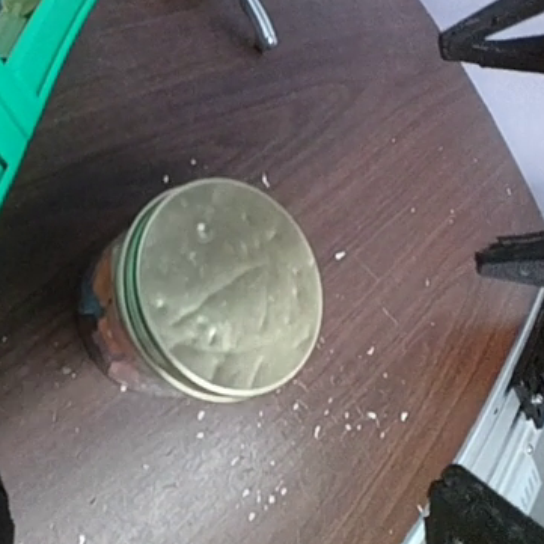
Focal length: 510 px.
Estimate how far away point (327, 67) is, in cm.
37.5
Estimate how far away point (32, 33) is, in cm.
19.1
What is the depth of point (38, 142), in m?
0.233
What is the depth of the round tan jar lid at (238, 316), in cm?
18.6
